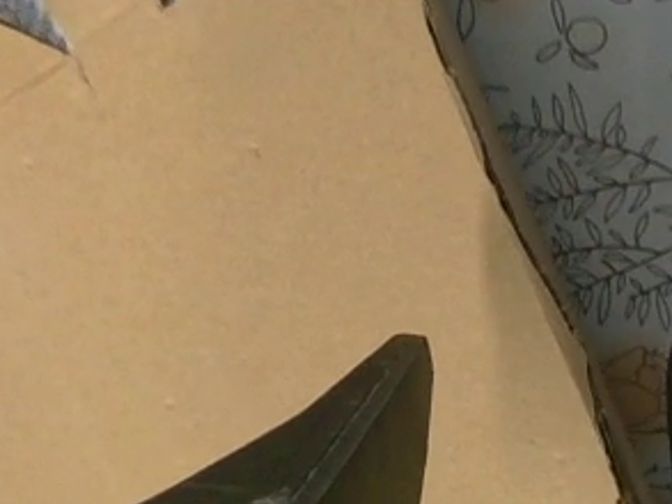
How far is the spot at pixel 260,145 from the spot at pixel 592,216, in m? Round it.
0.07 m
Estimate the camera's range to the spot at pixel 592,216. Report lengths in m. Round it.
0.17 m
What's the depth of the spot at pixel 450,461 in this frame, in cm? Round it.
20 cm
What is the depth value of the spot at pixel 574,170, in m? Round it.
0.17 m
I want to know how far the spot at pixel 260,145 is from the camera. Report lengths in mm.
205 mm
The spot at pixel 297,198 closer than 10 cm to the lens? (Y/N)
N
